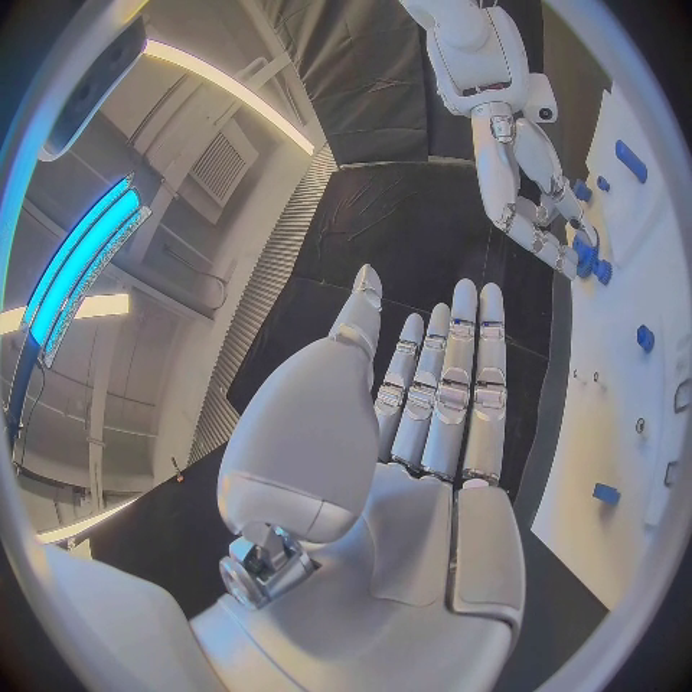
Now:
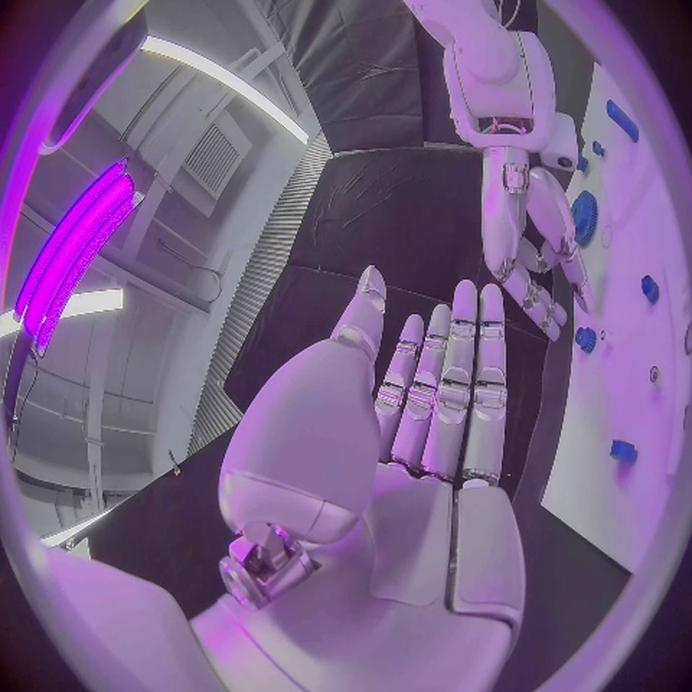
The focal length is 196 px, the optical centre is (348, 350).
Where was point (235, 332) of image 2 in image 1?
[239, 340]
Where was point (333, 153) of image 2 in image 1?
[339, 166]
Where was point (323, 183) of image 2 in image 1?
[328, 195]
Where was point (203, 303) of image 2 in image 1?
[208, 310]
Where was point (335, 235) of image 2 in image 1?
[339, 248]
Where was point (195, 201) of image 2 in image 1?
[201, 208]
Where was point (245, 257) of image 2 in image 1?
[250, 266]
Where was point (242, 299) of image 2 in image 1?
[247, 307]
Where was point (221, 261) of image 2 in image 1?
[226, 269]
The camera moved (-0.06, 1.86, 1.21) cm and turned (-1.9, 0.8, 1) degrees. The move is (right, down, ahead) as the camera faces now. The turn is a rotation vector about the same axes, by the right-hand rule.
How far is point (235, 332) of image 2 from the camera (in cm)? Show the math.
Match in image 1: (239, 340)
Lens distortion: too large to triangulate
Estimated depth ≈ 121.7 cm
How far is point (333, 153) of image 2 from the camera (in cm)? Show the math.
Match in image 1: (339, 166)
Lens distortion: too large to triangulate
Estimated depth ≈ 116.4 cm
